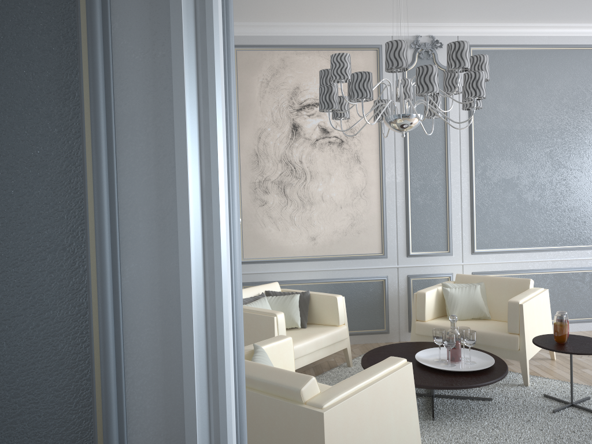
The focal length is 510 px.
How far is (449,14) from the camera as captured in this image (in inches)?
164

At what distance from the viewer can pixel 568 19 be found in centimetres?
440

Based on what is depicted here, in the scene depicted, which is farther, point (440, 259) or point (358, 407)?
point (440, 259)

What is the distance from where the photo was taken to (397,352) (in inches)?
134

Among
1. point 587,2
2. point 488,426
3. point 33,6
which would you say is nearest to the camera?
point 33,6

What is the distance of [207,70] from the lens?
716 millimetres

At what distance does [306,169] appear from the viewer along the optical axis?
4.38 metres

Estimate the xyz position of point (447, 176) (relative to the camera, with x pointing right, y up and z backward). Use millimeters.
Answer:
(1326, 325, -4496)

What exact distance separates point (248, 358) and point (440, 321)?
6.26 feet

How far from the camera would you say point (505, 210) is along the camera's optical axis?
15.0ft

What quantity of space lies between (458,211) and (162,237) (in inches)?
163

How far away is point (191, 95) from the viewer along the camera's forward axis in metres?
0.71

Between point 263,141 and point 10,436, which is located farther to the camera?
point 263,141

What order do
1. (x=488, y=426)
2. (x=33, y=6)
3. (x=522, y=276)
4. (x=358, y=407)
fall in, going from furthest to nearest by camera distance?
(x=522, y=276) > (x=488, y=426) > (x=358, y=407) > (x=33, y=6)

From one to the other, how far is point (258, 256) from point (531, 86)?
2848 millimetres

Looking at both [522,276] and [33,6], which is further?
[522,276]

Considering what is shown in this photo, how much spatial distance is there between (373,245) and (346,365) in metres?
1.08

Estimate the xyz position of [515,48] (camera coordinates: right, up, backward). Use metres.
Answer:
(1.94, 1.45, -4.53)

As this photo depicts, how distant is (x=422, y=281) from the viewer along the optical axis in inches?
177

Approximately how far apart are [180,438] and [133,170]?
0.38 metres

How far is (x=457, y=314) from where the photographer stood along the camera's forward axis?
152 inches

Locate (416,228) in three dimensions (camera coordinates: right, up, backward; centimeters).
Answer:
(105, -13, -448)

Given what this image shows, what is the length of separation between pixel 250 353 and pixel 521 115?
3.43 metres
